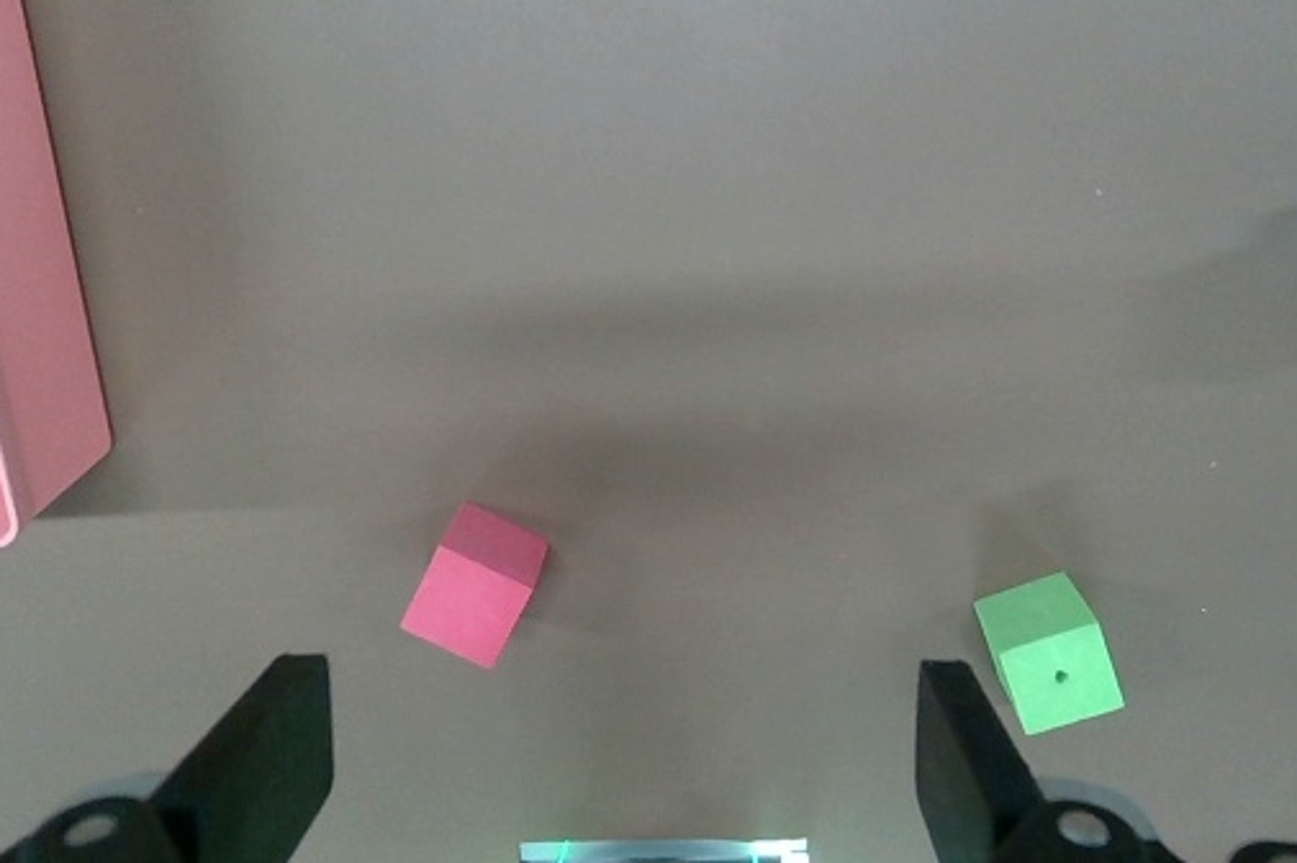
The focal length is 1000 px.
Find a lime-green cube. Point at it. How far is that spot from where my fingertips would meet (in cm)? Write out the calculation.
Where the fingertips would meet: at (628, 682), depth ~ 16.4 cm
Lime-green cube: at (1038, 627), depth ~ 58.1 cm
Ahead = object depth - fingertip depth = 58.1 - 16.4 = 41.7 cm
Right of the fingertips ~ 21.4 cm
Down from the fingertips ~ 12.6 cm
Total distance = sqrt(ahead**2 + right**2 + down**2) = sqrt(41.7**2 + 21.4**2 + 12.6**2) = 48.5 cm
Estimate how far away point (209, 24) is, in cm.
54.8
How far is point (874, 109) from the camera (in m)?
0.553
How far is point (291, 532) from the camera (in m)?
0.623
